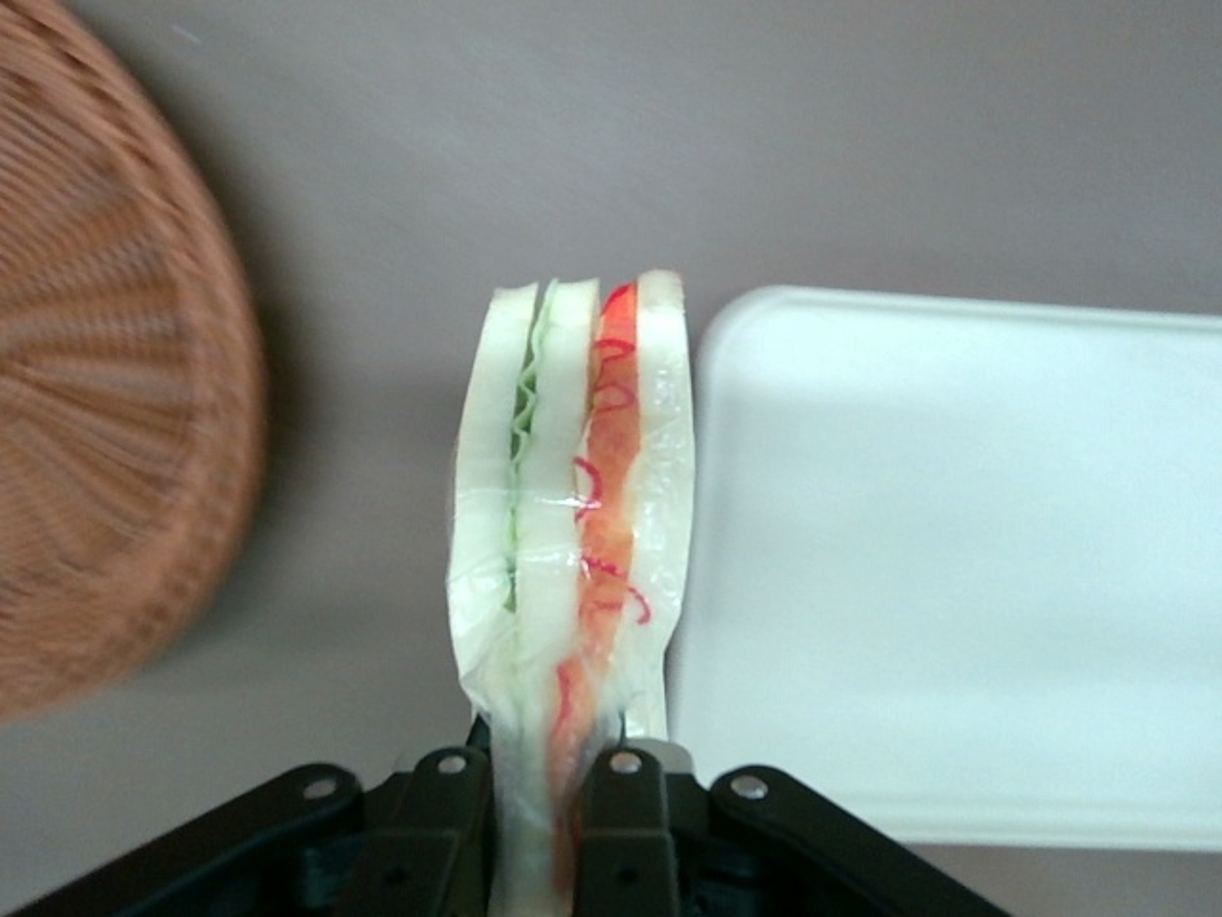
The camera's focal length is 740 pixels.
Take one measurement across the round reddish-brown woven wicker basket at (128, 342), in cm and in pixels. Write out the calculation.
Real size: about 20.8 cm
Edges: (131, 81), (131, 671)
Size in the image = 671 - 81 = 590 px
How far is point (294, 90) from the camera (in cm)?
28.3
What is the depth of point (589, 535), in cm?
12.9
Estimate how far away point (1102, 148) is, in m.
0.298
